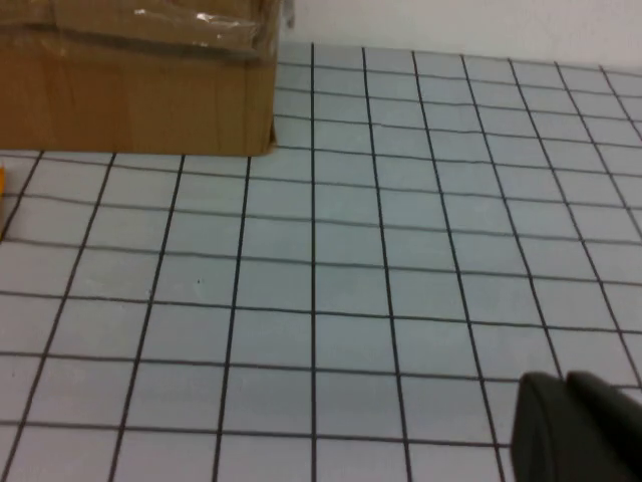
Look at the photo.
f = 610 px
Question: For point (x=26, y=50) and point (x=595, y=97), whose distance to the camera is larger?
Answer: point (x=595, y=97)

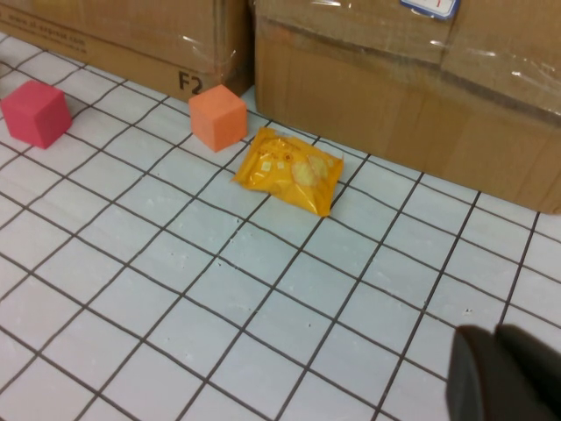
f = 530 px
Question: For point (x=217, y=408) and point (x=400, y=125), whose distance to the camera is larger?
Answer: point (x=400, y=125)

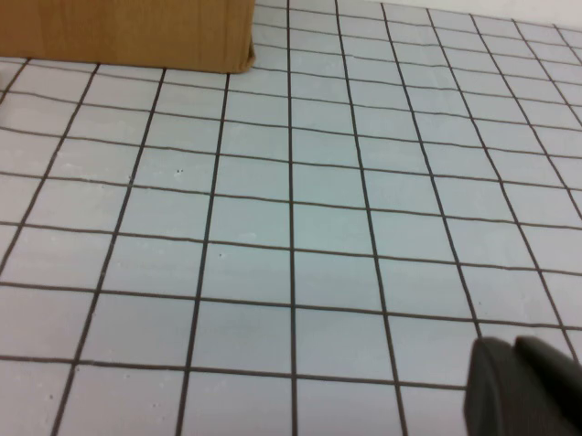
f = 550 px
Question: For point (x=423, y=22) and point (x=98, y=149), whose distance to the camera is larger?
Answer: point (x=423, y=22)

